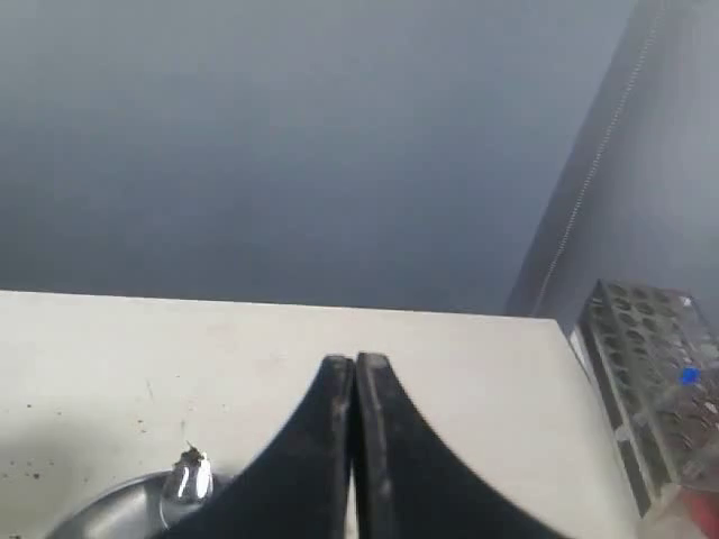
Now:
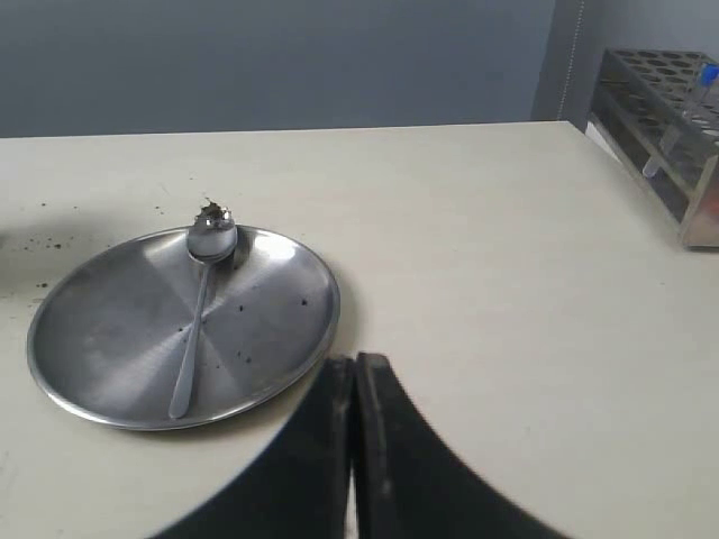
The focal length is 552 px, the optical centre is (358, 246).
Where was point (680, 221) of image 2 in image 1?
[641, 516]
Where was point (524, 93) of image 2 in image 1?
[517, 238]
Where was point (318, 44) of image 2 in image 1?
[324, 182]
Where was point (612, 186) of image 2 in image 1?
[585, 434]
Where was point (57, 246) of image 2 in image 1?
[36, 476]
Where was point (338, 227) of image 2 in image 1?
hidden
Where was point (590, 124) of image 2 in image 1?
[574, 334]
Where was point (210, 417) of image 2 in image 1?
out of view
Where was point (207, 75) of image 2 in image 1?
[210, 200]
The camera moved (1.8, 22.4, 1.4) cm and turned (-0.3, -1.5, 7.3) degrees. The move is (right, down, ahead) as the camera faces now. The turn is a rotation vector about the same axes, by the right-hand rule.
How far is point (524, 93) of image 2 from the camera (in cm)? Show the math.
Match in image 1: (517, 238)
Lens distortion: small
With the camera's turn undone = (517, 238) rotated by (0.3, 1.5, -7.3) degrees = (530, 214)
Disparity in y = 214 - 93 = 121 px
Pixels from centre = 214 - 246 = -32 px
Depth = (focal length × move down - pixels from centre × move ahead) / disparity = (552 × 22.4 - (-32) × 1.4) / 121 = (12364.8 - (-44.8)) / 121 = 12409.6 / 121 = 102.6 cm
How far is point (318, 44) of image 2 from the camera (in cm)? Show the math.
Match in image 1: (324, 182)
Lens distortion: small
With the camera's turn undone = (324, 182) rotated by (0.3, 1.5, -7.3) degrees = (330, 183)
Disparity in y = 183 - 44 = 139 px
Pixels from centre = 183 - 246 = -63 px
Depth = (focal length × move down - pixels from centre × move ahead) / disparity = (552 × 22.4 - (-63) × 1.4) / 139 = (12364.8 - (-88.2)) / 139 = 12453 / 139 = 89.6 cm
